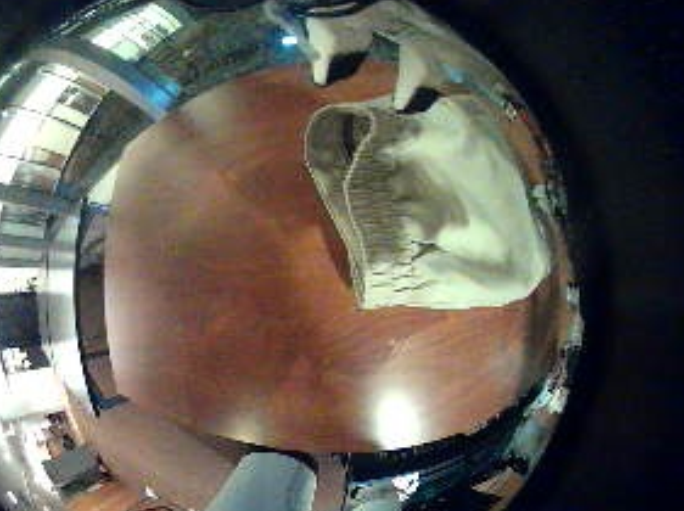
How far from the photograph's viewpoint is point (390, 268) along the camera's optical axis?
0.417 ft

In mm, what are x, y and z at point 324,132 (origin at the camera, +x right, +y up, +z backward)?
(-5, 97, -137)

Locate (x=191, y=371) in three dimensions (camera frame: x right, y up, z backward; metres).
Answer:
(-0.175, -0.144, -0.141)

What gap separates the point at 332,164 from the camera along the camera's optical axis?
0.150m

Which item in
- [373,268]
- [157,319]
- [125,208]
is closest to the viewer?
[373,268]

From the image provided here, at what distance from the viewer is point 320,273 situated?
18.0cm

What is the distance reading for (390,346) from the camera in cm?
17.2

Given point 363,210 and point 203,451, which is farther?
point 203,451

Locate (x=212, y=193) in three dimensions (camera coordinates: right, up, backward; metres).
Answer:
(-0.153, 0.088, -0.190)

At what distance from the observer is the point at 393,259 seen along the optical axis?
127mm

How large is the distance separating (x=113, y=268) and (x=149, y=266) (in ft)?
0.425

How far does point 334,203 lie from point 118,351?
424 mm

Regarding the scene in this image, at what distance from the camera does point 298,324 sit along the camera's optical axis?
0.168m

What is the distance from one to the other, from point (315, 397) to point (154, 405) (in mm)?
271

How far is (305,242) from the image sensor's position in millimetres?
185

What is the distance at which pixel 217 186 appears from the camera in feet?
0.630

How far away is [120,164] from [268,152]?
16.84 inches

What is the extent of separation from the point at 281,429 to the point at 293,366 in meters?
0.086

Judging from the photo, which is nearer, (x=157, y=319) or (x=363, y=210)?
(x=363, y=210)

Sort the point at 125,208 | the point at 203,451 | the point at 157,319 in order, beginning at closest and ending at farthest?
the point at 157,319, the point at 125,208, the point at 203,451

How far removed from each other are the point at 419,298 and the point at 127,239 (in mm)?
412

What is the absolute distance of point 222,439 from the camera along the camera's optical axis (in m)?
0.642

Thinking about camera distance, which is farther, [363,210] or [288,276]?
[288,276]
